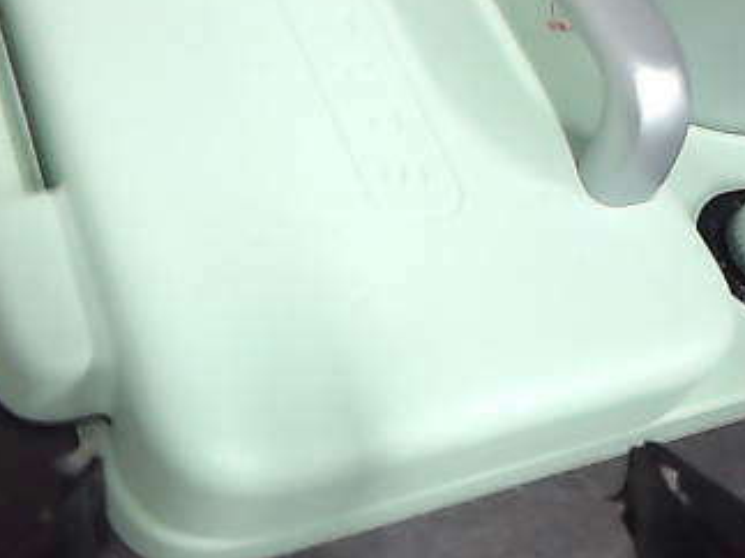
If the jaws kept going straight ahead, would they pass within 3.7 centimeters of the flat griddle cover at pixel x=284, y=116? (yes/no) yes
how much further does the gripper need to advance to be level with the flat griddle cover about 16.2 centimeters
